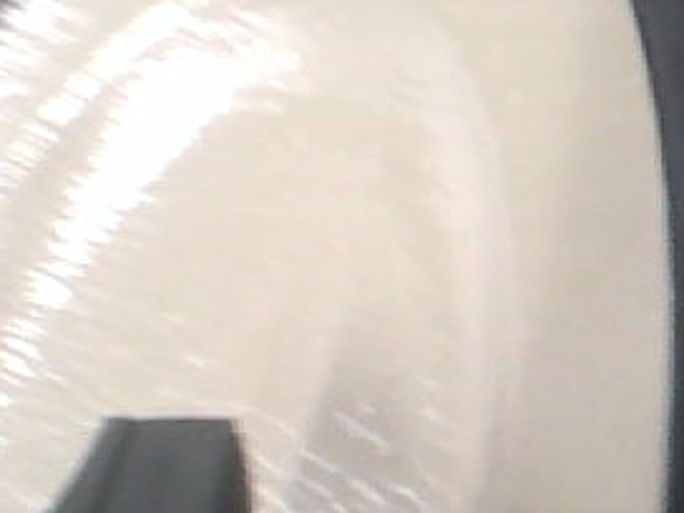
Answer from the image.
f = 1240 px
Need depth of point (499,86) from the camera.
Options: 14.1cm | 7.2cm
Answer:
14.1cm
How far does point (544,433) lie from the point of view of this shot?
Options: 8.2cm | 12.2cm | 3.7cm | 5.5cm
Answer:
12.2cm
How much distance separates the camera from point (149,303)?
Options: 20.8cm | 36.1cm | 108.4cm | 62.6cm
Answer:
20.8cm
Give me the depth of point (474,303).
Options: 14.5cm | 8.5cm
Answer:
14.5cm
Of point (496,323) and point (645,121), which is a longer way from the camera?
Options: point (645,121) | point (496,323)
Answer:
point (496,323)
